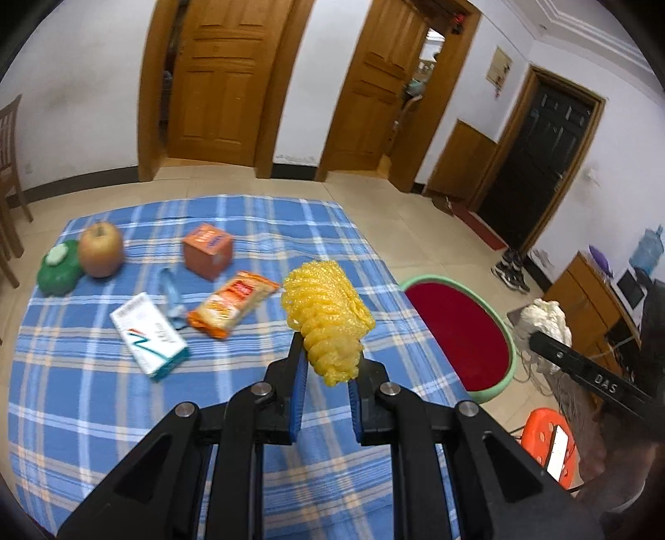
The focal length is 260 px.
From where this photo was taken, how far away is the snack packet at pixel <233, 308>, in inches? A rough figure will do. 10 inches
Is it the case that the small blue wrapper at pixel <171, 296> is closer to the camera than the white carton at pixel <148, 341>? no
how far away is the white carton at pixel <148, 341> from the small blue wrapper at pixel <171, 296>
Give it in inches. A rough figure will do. 3 inches
